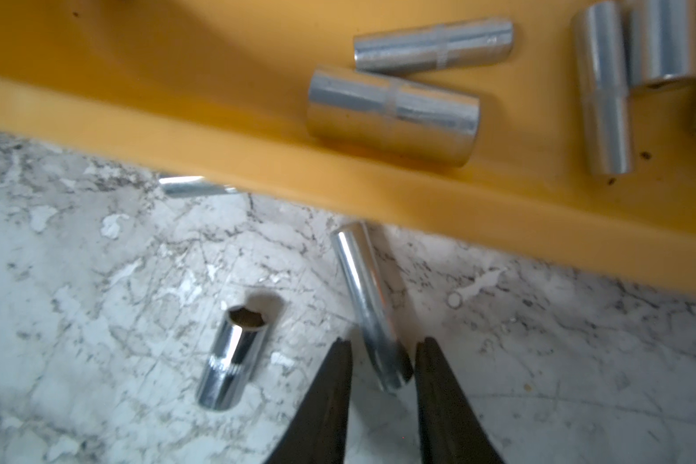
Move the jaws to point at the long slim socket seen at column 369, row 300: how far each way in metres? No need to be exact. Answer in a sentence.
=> That's 0.01 metres to the left and 0.02 metres up.
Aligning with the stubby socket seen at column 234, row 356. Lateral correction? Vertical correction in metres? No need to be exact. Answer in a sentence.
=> Shift it 0.05 metres to the left and 0.01 metres up.
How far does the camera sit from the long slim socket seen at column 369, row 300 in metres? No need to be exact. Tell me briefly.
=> 0.09 metres.
